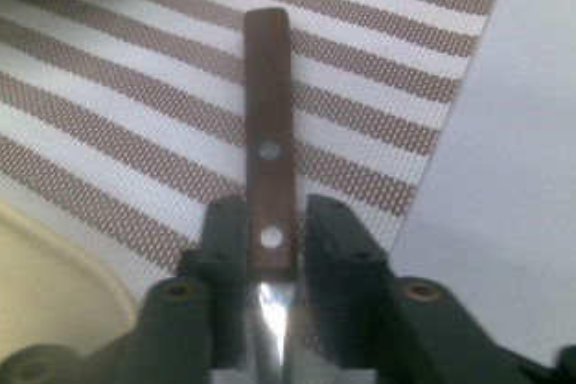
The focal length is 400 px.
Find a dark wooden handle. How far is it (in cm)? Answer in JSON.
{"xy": [267, 37], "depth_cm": 11.3}
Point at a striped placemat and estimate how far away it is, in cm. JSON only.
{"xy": [59, 87], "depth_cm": 14.5}
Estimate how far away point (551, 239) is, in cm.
10.7
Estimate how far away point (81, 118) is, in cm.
13.8
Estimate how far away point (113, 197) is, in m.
0.12
